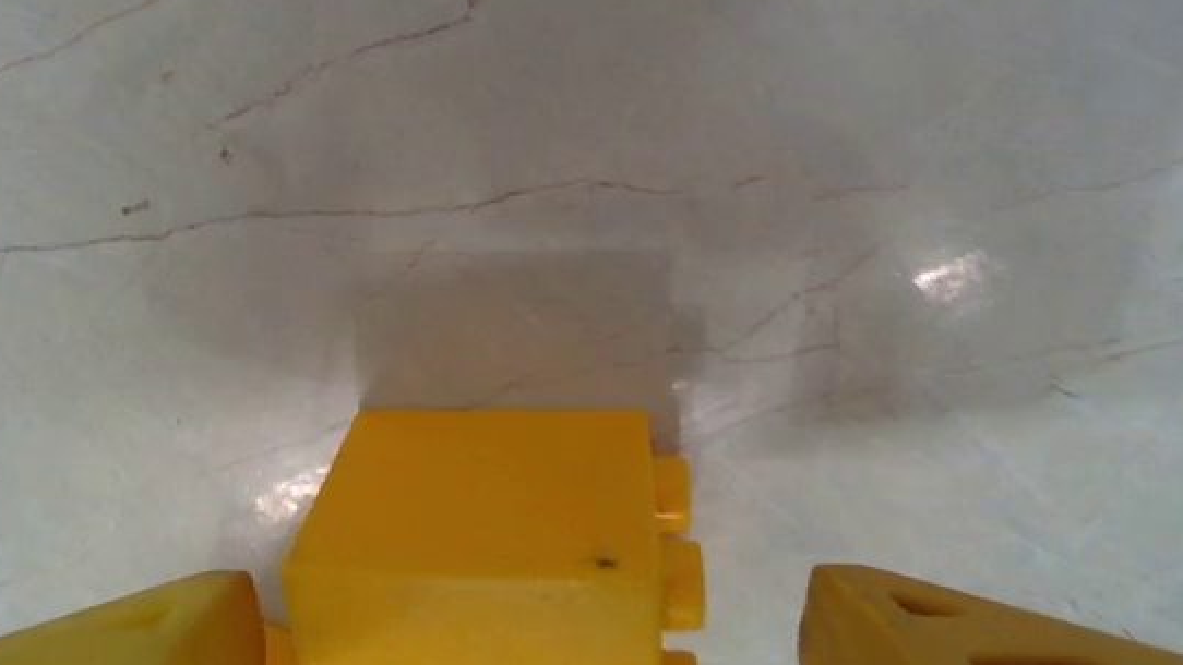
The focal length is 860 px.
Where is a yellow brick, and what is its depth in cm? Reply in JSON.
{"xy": [485, 589], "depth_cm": 8.1}
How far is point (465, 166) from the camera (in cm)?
10.0
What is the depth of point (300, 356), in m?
0.112
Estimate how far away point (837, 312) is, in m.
0.103
